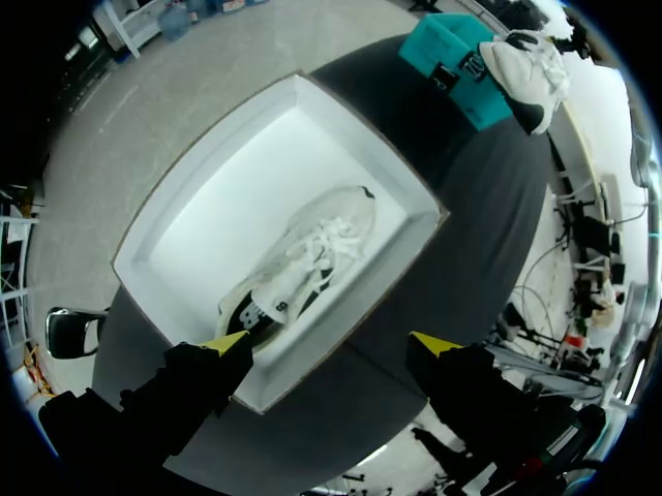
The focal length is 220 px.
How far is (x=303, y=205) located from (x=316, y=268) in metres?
0.124

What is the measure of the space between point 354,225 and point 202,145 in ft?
0.715

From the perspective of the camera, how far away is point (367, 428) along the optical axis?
36.9cm

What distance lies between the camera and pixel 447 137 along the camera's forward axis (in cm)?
37.6

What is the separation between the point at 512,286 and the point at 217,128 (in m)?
0.713

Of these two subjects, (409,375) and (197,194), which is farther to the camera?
(409,375)

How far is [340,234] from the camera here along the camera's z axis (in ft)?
0.803

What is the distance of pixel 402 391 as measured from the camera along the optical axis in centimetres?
37.9

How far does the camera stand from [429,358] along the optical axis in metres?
0.081

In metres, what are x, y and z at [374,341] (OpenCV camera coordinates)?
(0.077, 0.156, 0.360)

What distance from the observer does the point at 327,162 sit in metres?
0.332

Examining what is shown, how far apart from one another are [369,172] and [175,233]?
1.104 feet

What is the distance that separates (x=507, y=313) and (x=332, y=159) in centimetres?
139.1

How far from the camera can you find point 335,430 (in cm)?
35.4

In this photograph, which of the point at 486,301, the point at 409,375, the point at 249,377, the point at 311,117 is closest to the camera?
the point at 249,377

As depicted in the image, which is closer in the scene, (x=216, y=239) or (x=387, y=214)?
(x=216, y=239)

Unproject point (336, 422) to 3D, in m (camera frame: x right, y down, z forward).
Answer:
(0.011, 0.350, 0.354)

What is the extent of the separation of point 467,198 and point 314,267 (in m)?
0.361

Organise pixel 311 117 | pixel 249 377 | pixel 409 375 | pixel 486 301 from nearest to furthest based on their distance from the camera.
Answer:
1. pixel 249 377
2. pixel 311 117
3. pixel 409 375
4. pixel 486 301

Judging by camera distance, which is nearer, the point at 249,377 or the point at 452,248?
the point at 249,377

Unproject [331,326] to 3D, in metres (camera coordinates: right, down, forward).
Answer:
(0.000, 0.099, 0.286)

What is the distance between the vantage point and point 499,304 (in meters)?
0.425

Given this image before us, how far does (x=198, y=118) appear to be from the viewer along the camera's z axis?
928mm
